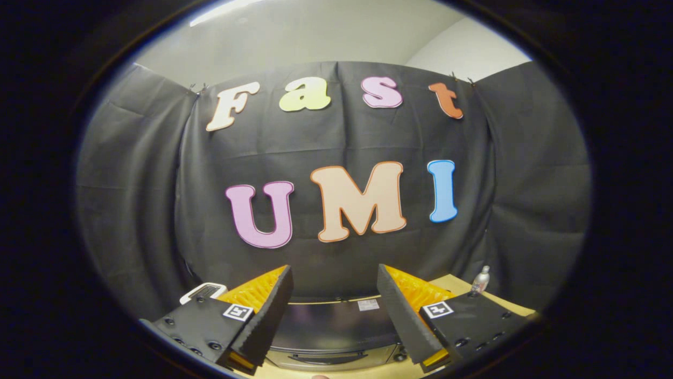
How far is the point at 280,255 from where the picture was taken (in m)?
0.616

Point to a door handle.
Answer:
[328, 356]

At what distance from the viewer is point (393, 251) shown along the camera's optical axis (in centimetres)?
64.3

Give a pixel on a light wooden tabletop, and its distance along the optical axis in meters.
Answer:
(455, 282), 0.579 meters

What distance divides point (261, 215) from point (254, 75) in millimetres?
898

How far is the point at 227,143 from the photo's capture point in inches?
25.87

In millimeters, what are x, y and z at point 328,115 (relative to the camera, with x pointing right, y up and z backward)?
(-33, 357, -683)

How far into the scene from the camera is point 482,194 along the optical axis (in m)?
0.702

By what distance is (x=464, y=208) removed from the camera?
676mm

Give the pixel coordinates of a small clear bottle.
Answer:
(480, 280)

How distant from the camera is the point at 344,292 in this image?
628mm

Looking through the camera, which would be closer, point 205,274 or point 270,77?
point 205,274

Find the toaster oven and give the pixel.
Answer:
(334, 333)

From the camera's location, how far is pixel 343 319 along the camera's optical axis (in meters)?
0.357

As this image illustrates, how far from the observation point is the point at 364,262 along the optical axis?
633 millimetres

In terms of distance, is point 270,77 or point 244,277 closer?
point 244,277

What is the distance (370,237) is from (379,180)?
25.0 centimetres

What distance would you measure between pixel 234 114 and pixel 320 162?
53.6cm

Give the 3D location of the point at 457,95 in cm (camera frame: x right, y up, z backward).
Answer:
(75.9, 70.1, -75.8)

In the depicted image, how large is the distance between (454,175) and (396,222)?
39.3cm
